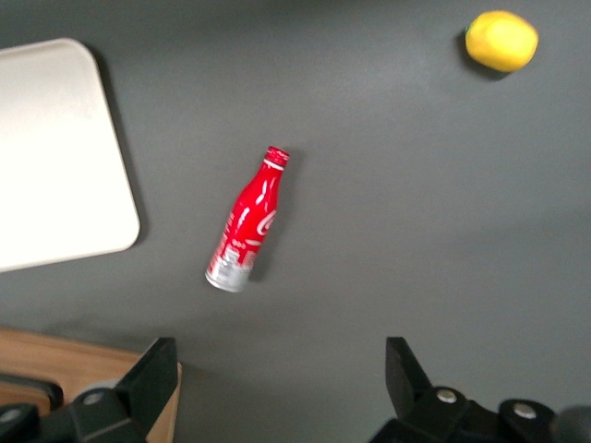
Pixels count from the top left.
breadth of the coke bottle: 51 mm
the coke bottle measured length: 187 mm
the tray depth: 455 mm
